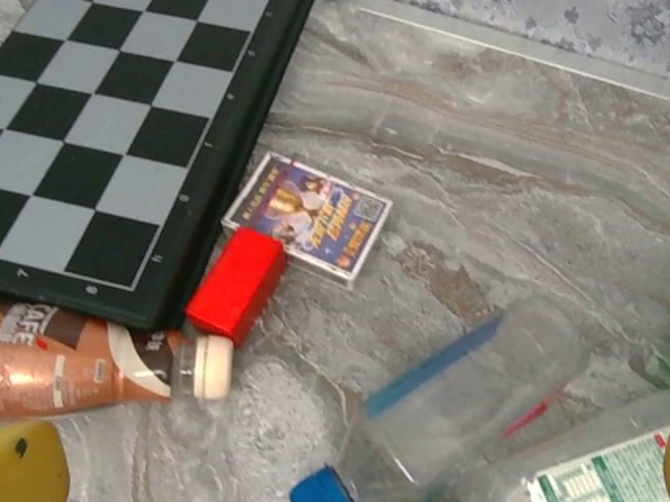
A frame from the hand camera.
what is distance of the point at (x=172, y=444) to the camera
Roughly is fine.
It's 33 centimetres away.
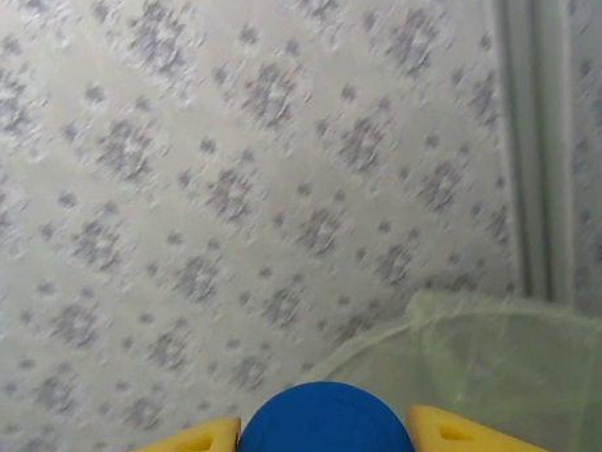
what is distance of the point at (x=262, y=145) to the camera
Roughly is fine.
It's 41 centimetres away.
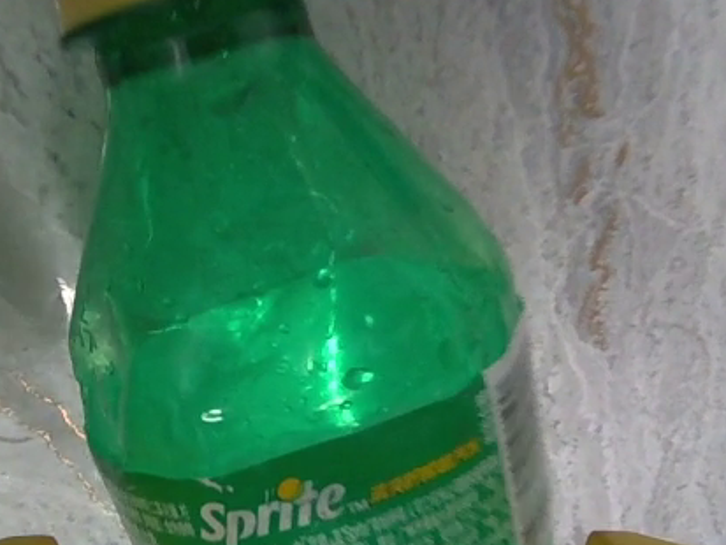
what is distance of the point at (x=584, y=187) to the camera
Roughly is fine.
It's 14 centimetres away.
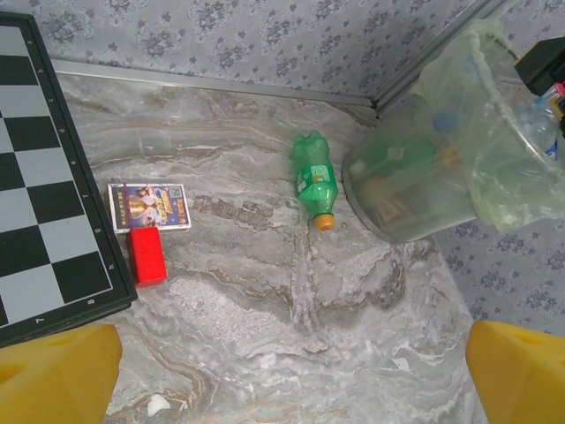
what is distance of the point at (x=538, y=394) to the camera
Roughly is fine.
It's 7 centimetres away.
